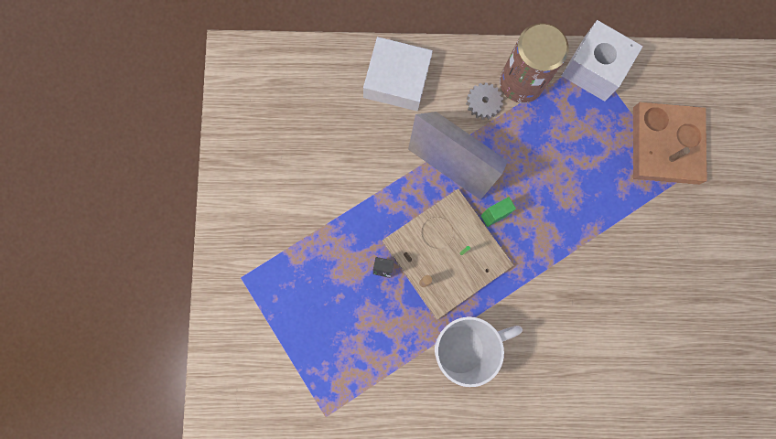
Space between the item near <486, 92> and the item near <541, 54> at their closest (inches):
0.2
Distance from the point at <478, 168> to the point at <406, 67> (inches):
7.8
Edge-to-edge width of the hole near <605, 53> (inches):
1.3
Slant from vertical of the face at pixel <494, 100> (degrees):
90
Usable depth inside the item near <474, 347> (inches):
3.3
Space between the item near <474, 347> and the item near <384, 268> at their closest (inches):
3.7
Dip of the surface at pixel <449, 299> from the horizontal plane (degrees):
0
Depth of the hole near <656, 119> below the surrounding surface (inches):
0.6
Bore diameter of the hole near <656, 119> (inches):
1.4
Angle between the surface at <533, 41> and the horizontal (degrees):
0
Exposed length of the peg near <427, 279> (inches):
2.2
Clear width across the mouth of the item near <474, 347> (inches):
3.0
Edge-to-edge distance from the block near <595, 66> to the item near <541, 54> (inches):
1.1
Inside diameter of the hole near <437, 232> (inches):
1.8
